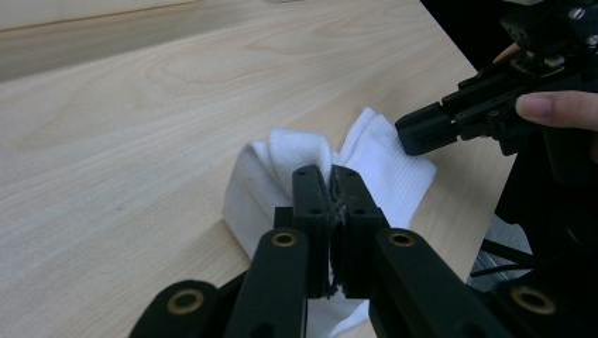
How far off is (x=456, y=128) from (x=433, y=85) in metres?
0.165

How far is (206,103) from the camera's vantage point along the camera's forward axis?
200mm

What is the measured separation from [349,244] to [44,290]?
12.9cm

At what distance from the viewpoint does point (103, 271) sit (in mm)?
136

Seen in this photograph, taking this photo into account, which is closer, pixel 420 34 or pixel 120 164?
pixel 120 164

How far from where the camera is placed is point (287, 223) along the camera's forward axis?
0.291 ft

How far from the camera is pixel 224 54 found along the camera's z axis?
226 millimetres

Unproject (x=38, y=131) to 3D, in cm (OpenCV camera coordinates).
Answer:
(-12.5, -1.8, 14.6)

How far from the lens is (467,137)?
23.3cm

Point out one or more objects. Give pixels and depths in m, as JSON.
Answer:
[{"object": "sock", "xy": [384, 161], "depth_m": 0.254}]

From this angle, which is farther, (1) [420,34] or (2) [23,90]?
(1) [420,34]

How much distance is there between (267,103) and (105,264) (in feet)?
0.471

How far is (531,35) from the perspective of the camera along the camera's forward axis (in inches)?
7.56

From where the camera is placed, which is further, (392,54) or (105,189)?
(392,54)

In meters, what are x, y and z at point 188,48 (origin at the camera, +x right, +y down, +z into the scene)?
(-0.077, -0.084, 0.211)

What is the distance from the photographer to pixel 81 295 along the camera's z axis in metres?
0.129

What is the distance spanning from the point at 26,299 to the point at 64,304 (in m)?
0.013

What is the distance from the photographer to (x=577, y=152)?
8.66 inches
